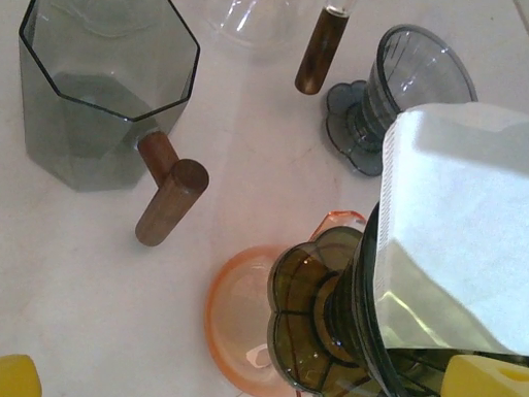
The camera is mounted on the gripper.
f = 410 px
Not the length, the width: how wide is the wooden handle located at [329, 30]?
Approximately 2.1 centimeters
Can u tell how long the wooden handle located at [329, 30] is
Approximately 5.9 centimeters
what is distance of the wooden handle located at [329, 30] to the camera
Approximately 28.5 centimeters
